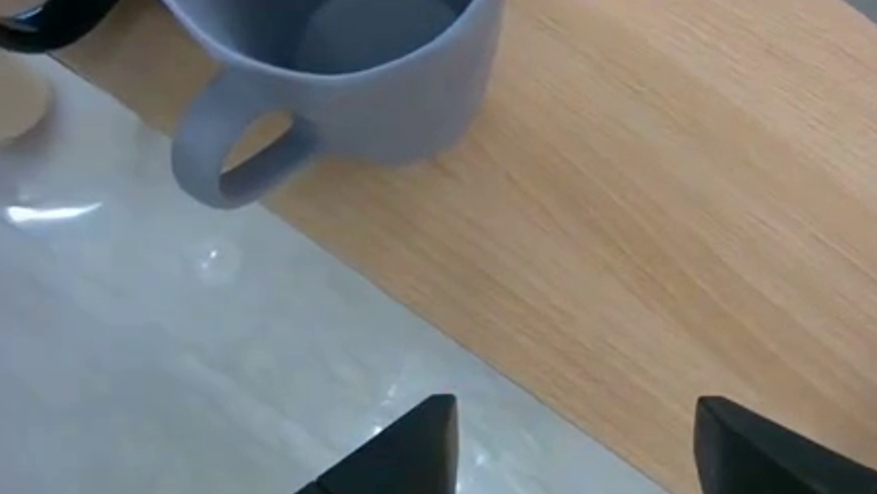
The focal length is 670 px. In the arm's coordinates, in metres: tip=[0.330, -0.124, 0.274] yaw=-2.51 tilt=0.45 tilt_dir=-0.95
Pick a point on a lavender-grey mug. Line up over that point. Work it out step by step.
Lavender-grey mug: at (333, 27)
Going straight down, the gripper lands at: (555, 395)
Offset right in the image ≈ -0.081 m
Offset up in the image ≈ 0.132 m
Image right, in the arm's axes = (cos(yaw), sin(yaw)) = (cos(-2.51), sin(-2.51)) = (-0.807, -0.590)
Image up, in the arm's axes = (-sin(yaw), cos(yaw)) = (0.590, -0.807)
Move = offset right × image right + offset up × image up = -0.081 × (-0.807, -0.590) + 0.132 × (0.590, -0.807) = (0.143, -0.059) m
Target = tip + move = (0.330, -0.124) + (0.143, -0.059) = (0.473, -0.183) m
Distance to move = √(0.143² + (-0.059)²) = 0.155 m
Lined up already (within 0.02 m)? 0.155 ≥ 0.02, so no
